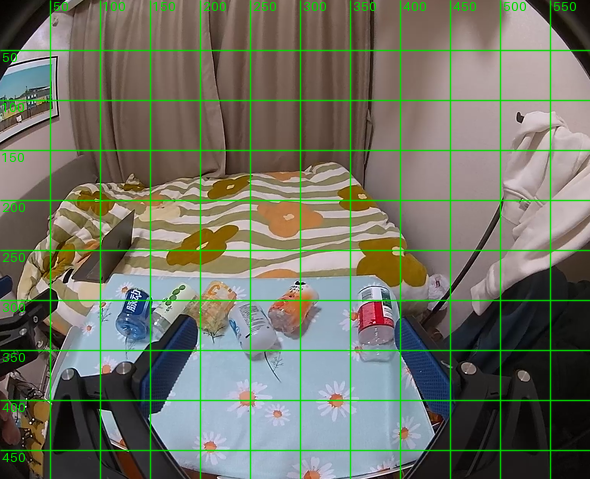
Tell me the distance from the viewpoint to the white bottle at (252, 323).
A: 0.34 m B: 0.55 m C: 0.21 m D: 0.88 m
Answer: A
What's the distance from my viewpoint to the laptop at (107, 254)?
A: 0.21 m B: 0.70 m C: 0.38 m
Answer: B
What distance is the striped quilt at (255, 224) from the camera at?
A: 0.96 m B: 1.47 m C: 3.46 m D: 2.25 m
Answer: A
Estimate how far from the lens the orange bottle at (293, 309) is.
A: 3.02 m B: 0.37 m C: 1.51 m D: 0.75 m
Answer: B
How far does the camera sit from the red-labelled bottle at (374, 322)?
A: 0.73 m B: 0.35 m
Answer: B
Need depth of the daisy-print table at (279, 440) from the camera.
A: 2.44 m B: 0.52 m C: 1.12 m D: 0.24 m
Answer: D
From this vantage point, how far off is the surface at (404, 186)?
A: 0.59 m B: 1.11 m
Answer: B
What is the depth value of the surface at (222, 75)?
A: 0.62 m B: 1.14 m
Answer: B
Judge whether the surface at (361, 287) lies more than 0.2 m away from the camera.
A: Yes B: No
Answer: A
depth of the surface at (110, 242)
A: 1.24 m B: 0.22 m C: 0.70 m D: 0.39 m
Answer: C
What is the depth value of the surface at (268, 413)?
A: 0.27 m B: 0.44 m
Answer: A
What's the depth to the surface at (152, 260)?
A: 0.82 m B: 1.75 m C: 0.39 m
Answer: A
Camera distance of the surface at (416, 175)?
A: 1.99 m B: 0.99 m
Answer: B
